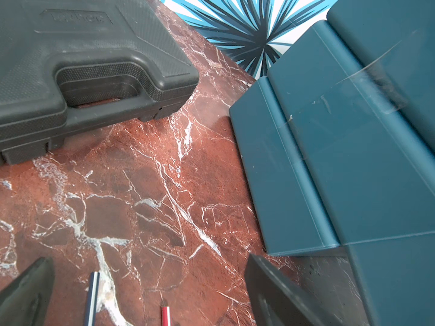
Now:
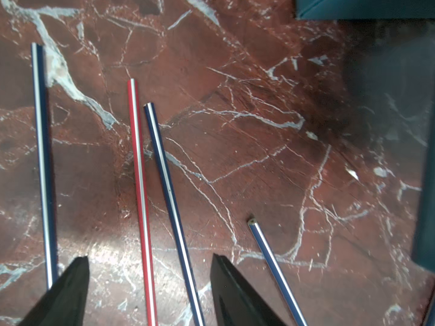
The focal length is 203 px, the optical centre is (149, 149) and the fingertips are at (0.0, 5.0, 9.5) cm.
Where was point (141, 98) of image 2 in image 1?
[171, 322]
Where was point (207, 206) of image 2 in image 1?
out of view
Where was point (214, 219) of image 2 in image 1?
out of view
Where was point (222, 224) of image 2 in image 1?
out of view
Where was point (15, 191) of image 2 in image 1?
out of view
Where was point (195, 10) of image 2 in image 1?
[205, 244]
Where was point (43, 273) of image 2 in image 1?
out of view
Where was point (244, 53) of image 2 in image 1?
[240, 279]
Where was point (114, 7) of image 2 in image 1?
[153, 240]
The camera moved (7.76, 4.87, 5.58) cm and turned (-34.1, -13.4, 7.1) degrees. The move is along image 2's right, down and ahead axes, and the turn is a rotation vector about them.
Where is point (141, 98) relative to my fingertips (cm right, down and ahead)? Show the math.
In image 1: (171, 322)
Lens distortion: small
With the camera's turn undone = (171, 322) rotated by (34.1, 13.4, -7.1) degrees = (222, 170)
Disparity in x = 222 − 141 = 81 px
Pixels from centre = 222 − 149 = 73 px
Depth = (focal length × move right − pixels from centre × move ahead) / disparity = (203 × 7.76 − 73 × 5.58) / 81 = (1575.28 − 407.34) / 81 = 1167.94 / 81 = 14.4 cm
Right of the camera ≈ -0.6 cm
Down from the camera ≈ -3.4 cm
Offset = (right, down, depth) − fingertips = (-0.6, -3.4, 14.4) − (0.0, 5.0, 9.5) = (-0.6, -8.4, 4.9) cm
Is that point where the fingertips would close? no
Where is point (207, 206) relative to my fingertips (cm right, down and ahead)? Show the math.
In image 1: out of view, so can't triangulate
Depth ≈ 15.3 cm
Right of the camera ≈ 4.4 cm
Down from the camera ≈ 4.0 cm
Offset = (right, down, depth) − fingertips = (4.4, 4.0, 15.3) − (0.0, 5.0, 9.5) = (4.4, -1.0, 5.8) cm
Is that point where the fingertips would close? no
